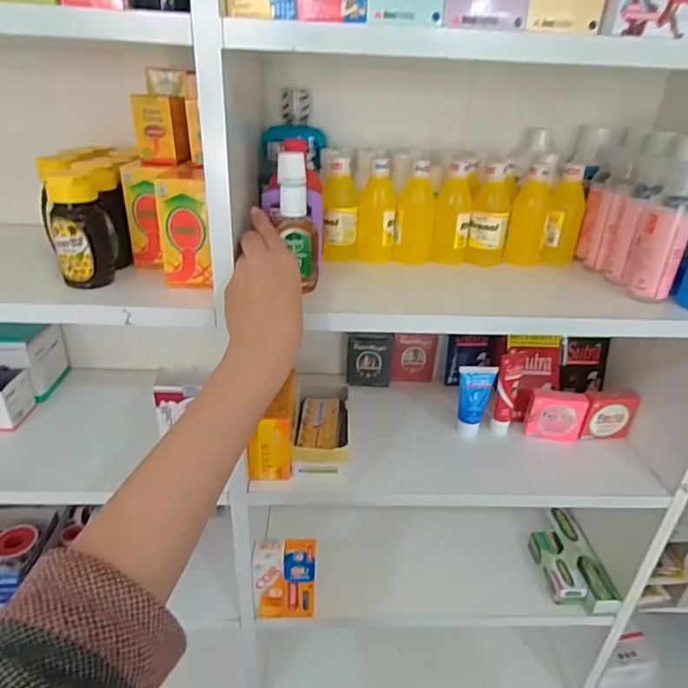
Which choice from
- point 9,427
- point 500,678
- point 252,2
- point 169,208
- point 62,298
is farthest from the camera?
point 500,678

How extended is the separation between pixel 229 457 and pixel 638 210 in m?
0.461

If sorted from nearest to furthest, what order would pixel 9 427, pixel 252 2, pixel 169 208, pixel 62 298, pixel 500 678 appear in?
1. pixel 252 2
2. pixel 169 208
3. pixel 9 427
4. pixel 62 298
5. pixel 500 678

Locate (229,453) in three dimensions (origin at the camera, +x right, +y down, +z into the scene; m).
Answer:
(-0.079, 0.075, 0.342)

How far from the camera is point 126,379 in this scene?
0.767 m

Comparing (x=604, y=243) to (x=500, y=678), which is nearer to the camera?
(x=604, y=243)

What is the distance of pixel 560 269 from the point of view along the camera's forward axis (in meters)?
0.587

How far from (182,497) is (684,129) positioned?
0.656 meters

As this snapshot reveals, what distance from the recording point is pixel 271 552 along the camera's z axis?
60.5 cm

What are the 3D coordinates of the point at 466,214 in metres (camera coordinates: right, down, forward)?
(0.136, -0.144, 0.547)

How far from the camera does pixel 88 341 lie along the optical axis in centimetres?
74.2

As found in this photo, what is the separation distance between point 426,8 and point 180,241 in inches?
10.84

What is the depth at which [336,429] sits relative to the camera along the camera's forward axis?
595 millimetres

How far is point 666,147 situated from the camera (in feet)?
1.766

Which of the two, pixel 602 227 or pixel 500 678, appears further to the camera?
pixel 500 678

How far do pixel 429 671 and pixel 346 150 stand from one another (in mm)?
802

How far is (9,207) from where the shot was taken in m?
0.624

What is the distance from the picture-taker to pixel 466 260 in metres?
0.580

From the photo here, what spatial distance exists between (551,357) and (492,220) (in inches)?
9.13

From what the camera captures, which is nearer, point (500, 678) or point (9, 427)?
point (9, 427)

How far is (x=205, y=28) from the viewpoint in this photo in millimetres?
340

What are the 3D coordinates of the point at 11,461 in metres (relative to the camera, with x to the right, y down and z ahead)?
(-0.404, 0.143, 0.601)

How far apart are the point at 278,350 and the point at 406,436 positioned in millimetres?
295
